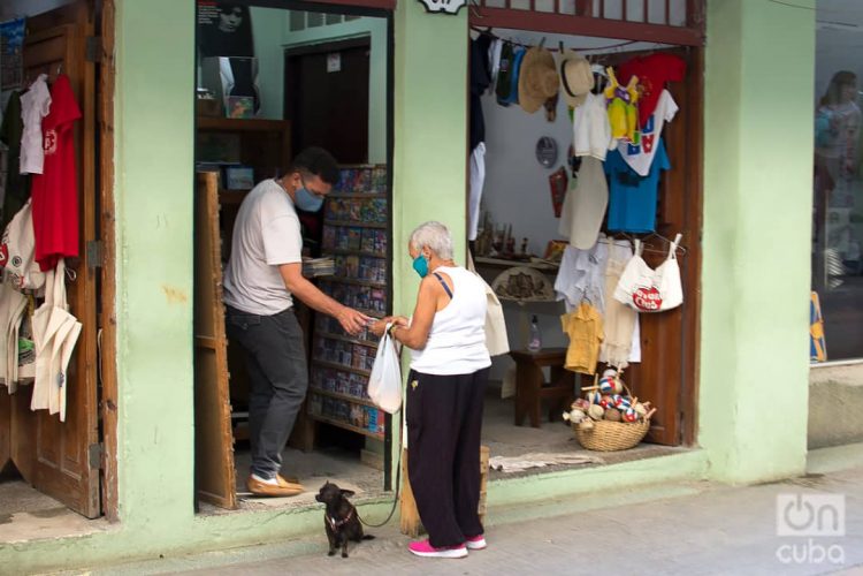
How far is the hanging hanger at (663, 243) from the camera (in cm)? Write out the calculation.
Edge pixels: (641, 242), (683, 239)
Real size: about 27.9 cm
Size in pixels = sqrt((683 - 641)^2 + (242 - 239)^2) = 42 px
Focal length: about 1260 px
Depth = focal length * real size / size in pixels = 1260 * 27.9 / 42 = 837.0 cm
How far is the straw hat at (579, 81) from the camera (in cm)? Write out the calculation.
Edge pixels: (568, 49), (576, 107)
Real size: about 36.2 cm
Size in pixels = sqrt((576 - 568)^2 + (107 - 49)^2) = 59 px
Depth = focal length * real size / size in pixels = 1260 * 36.2 / 59 = 773.1 cm
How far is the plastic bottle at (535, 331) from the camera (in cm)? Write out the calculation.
Edge pixels: (537, 316), (533, 351)
Real size: about 27.5 cm
Size in pixels = sqrt((537 - 533)^2 + (351 - 316)^2) = 35 px
Depth = focal length * real size / size in pixels = 1260 * 27.5 / 35 = 990.0 cm
